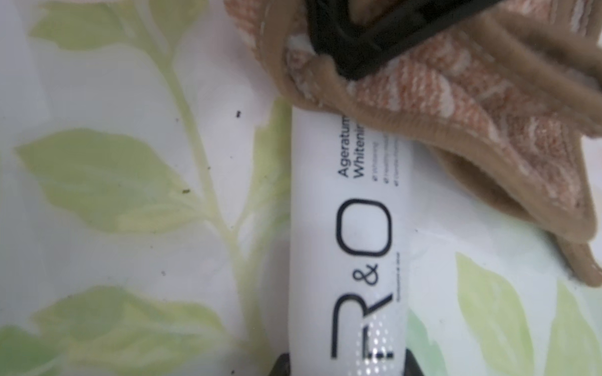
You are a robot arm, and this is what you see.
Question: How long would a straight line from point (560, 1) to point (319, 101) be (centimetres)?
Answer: Estimated: 7.5 cm.

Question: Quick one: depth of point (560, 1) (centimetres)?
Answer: I'd estimate 8.5 cm.

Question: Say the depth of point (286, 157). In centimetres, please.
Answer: It's roughly 10.7 cm from the lens.

